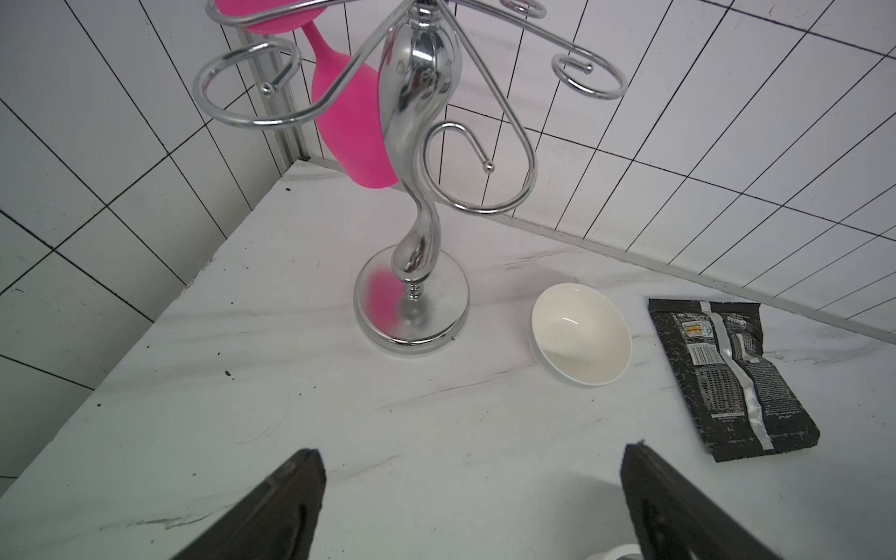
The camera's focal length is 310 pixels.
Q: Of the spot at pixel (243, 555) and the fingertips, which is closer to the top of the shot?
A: The fingertips are closer to the top edge than the spot at pixel (243, 555).
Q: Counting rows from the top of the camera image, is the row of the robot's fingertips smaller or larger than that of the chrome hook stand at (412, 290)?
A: The row number is larger for the robot's fingertips.
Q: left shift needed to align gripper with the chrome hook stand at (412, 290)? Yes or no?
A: yes
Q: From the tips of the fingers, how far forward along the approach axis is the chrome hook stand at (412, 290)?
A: The chrome hook stand at (412, 290): 0.275 m.
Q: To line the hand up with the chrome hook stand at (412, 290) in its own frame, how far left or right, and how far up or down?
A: Move the gripper 0.063 m left and 0.094 m down.
